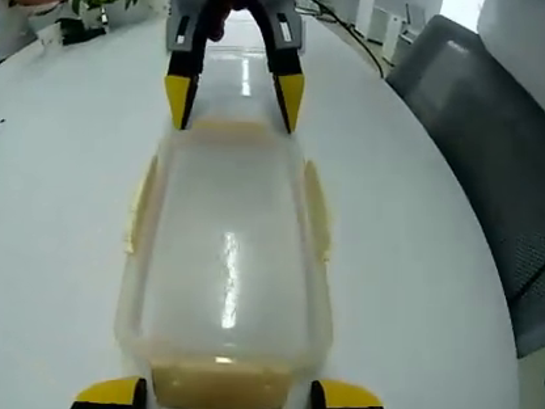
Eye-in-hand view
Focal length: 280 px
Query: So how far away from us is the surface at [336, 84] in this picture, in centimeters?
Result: 35.2 cm
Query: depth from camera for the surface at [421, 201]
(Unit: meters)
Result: 0.220 m
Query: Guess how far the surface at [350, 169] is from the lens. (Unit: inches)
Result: 9.0 in
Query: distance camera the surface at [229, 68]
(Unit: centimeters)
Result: 34.4 cm
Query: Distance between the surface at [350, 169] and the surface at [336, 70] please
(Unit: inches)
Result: 9.9 in
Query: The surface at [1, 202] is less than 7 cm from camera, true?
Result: no
